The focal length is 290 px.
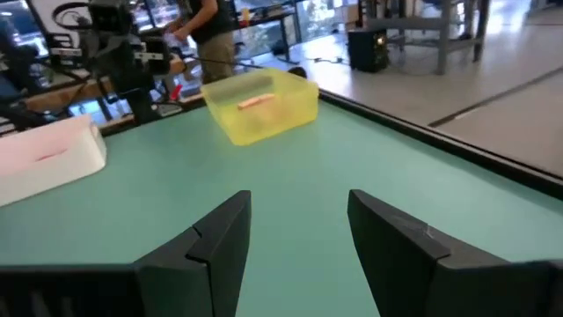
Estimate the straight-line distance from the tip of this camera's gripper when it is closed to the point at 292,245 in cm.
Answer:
19.7

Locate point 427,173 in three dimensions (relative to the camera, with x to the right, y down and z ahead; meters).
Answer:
(0.181, 0.022, 0.349)

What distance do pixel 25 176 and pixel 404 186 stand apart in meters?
0.588

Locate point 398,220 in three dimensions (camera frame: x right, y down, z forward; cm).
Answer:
(3.3, 1.8, 7.9)

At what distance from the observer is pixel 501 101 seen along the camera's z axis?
2286 millimetres

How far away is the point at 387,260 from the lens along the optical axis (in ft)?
0.257

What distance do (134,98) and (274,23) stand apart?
4.305 metres

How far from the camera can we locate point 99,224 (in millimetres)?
386

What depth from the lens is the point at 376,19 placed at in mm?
3433

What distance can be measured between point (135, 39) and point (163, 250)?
0.533 meters

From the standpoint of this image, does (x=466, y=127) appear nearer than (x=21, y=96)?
No

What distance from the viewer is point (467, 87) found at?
2.644 m

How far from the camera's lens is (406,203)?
1.023 ft

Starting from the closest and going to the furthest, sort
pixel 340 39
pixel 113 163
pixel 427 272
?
pixel 427 272, pixel 113 163, pixel 340 39

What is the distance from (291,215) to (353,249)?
0.275 feet

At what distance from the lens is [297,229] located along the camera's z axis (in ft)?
1.021

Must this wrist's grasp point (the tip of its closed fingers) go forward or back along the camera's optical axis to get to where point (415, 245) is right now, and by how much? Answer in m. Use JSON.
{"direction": "back", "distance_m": 0.043}

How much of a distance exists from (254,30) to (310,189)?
4524 millimetres

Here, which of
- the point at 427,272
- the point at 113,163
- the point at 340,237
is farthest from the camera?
the point at 113,163

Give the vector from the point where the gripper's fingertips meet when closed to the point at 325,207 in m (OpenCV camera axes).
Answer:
(0.043, 0.041, 0.223)

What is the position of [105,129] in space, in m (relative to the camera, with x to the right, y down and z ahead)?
(-0.417, -0.064, 0.679)

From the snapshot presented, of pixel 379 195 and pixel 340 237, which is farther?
pixel 379 195

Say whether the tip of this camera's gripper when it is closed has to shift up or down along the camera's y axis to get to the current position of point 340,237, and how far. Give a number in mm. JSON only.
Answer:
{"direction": "down", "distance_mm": 64}

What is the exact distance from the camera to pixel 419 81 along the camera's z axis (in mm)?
3014

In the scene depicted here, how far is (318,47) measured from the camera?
4.718m

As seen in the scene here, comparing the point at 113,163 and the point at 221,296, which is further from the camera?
the point at 113,163

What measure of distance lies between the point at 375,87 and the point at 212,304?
3.320 m
